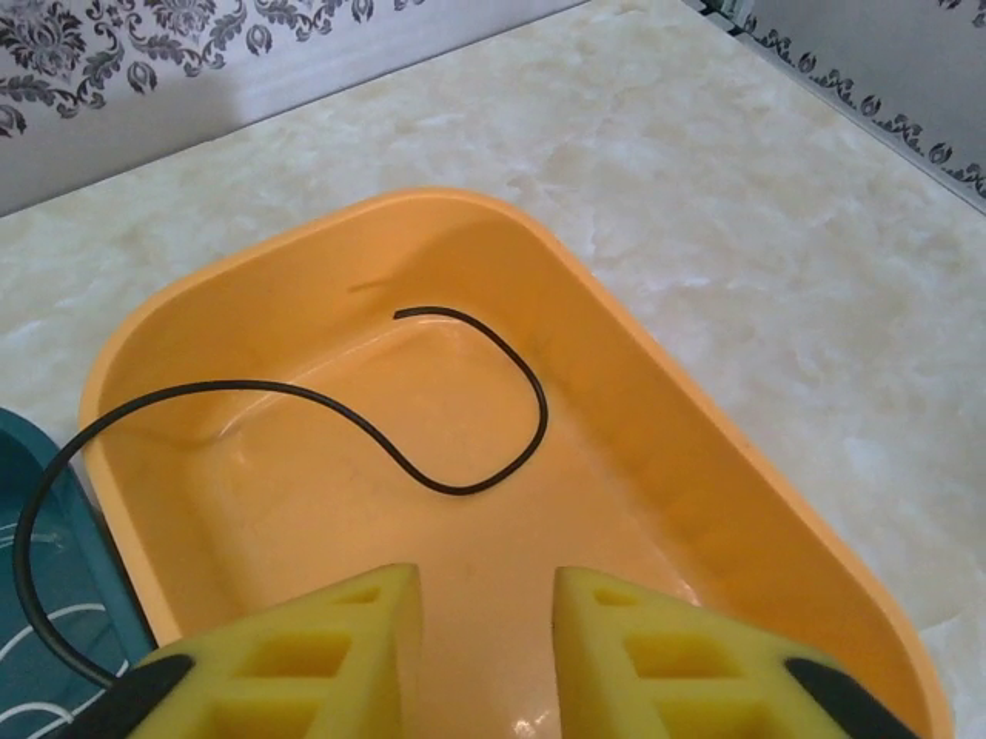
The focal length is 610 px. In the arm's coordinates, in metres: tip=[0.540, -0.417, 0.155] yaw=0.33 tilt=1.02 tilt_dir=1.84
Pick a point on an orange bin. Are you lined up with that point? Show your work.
Orange bin: at (726, 462)
Spot straight below the gripper: (445, 680)
Error right in the picture ~ 0.083 m
Error up in the picture ~ 0.056 m
Picture right, in the arm's axes = (cos(yaw), sin(yaw)) = (cos(0.33), sin(0.33)) = (0.946, 0.324)
Picture up, in the arm's axes = (-sin(yaw), cos(yaw)) = (-0.324, 0.946)
Move = error right * picture right + error up * picture up = 0.083 * (0.946, 0.324) + 0.056 * (-0.324, 0.946) = (0.060, 0.080) m
New position = tip + move = (0.540, -0.417) + (0.060, 0.080) = (0.600, -0.337) m
Distance to move = sqrt(0.060**2 + 0.080**2) = 0.100 m
Lined up (within 0.02 m)? 0.100 >= 0.02, so no
